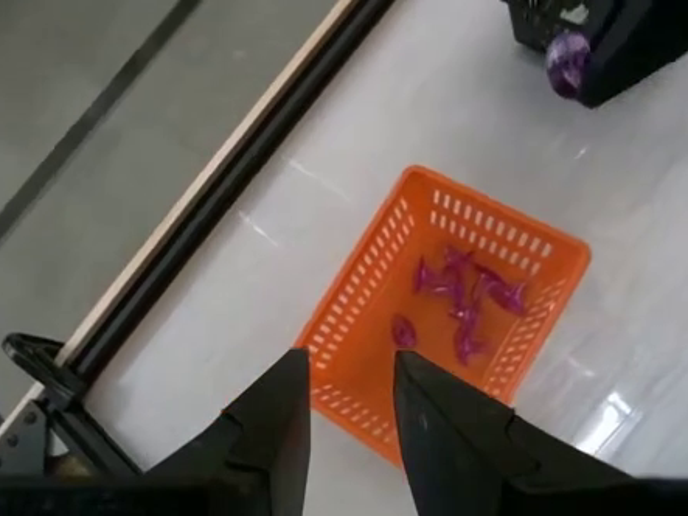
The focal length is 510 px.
Q: Is the gap between the fingertips and the orange basket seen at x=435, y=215 smaller than 40 centimetres? (yes/no)
A: Yes
